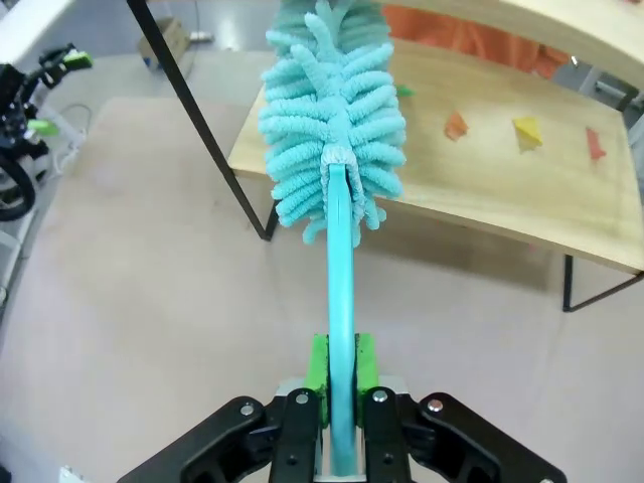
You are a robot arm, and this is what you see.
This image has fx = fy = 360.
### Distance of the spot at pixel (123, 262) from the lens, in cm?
45.6 centimetres

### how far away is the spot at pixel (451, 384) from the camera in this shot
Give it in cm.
37.5 centimetres

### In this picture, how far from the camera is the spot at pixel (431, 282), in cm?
41.7 centimetres

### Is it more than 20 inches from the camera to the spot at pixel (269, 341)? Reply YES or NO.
NO

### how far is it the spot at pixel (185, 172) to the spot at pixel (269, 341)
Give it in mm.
270 millimetres

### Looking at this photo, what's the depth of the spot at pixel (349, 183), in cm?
14.0 centimetres

